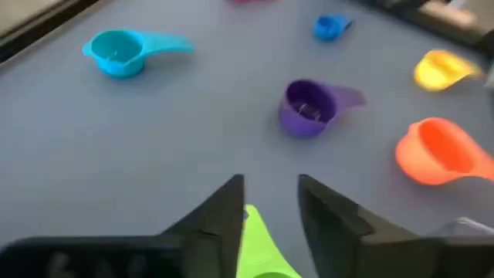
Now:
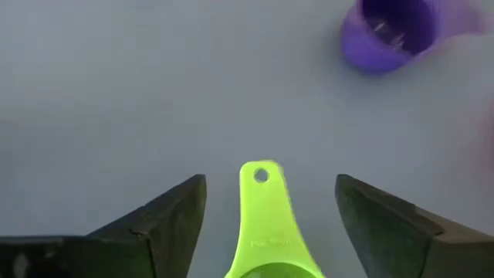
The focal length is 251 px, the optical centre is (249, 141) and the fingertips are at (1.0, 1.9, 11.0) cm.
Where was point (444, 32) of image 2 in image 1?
[340, 107]
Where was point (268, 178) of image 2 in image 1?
[248, 215]
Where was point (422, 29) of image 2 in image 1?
[328, 106]
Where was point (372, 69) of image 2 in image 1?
[304, 134]
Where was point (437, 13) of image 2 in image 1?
[333, 96]
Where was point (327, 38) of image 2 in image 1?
[271, 117]
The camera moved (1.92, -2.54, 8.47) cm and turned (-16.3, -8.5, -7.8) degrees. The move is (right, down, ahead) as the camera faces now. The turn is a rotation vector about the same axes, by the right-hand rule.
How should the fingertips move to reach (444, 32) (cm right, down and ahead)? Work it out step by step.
Match in image 1: (340, 107)
Lens distortion: small
Corrected for the turn = (340, 107) rotated by (16.3, 8.5, 7.8) degrees = (404, 42)
Shift in x = 404 − 444 = -40 px
Pixels from centre = 404 − 249 = 155 px
Depth = (focal length × move right − pixels from centre × move ahead) / shift = (251 × 1.92 − 155 × 8.47) / (-40) = (481.92 − 1312.85) / (-40) = -830.93 / (-40) = 20.8 cm
Right of the camera ≈ 16.5 cm
Down from the camera ≈ -9.2 cm
From the fingertips = (right, down, depth) − fingertips = (16.5, -9.2, 20.8) − (1.0, 1.9, 11.0) = (15.5, -11.1, 9.8) cm
If I closed now, would that point be between the fingertips? no
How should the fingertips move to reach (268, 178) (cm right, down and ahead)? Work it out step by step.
Match in image 1: (248, 215)
Lens distortion: small
Corrected for the turn = (248, 215) rotated by (16.3, 8.5, 7.8) degrees = (280, 144)
Shift in y = 144 − 178 = -34 px
Pixels from centre = 144 − 141 = 3 px
Depth = (focal length × move down − pixels from centre × move ahead) / shift = (251 × (-2.54) − 3 × 8.47) / (-34) = (-637.54 − 25.41) / (-34) = -662.95 / (-34) = 19.5 cm
Right of the camera = (x − centre x) × depth / focal length = (268 − 249) × 19.5 / 251 = 1.5 cm
Down from the camera = (y − centre y) × depth / focal length = (178 − 141) × 19.5 / 251 = 2.9 cm
From the fingertips = (right, down, depth) − fingertips = (1.5, 2.9, 19.5) − (1.0, 1.9, 11.0) = (0.5, 1.0, 8.5) cm
If I closed now, would that point be between the fingertips? no
